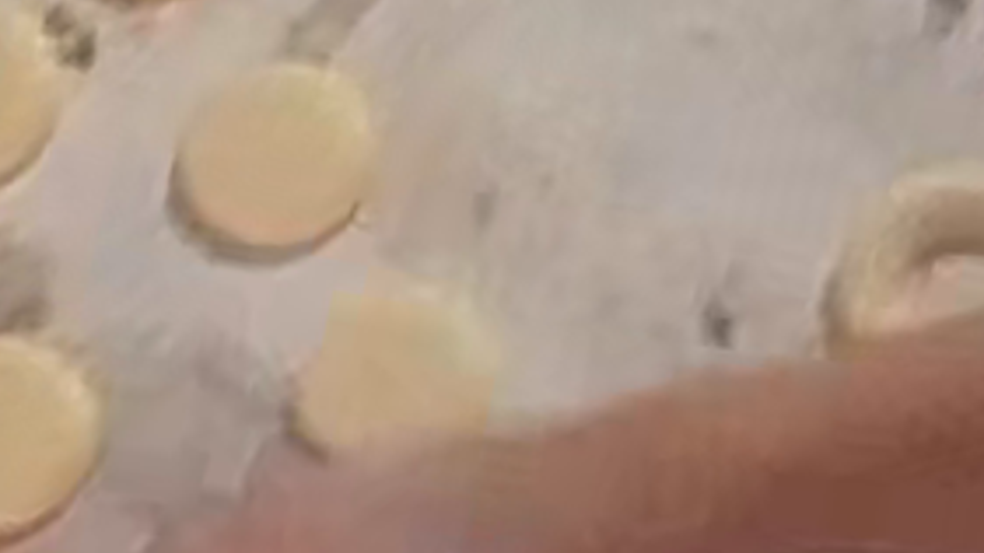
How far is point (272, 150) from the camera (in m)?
0.619
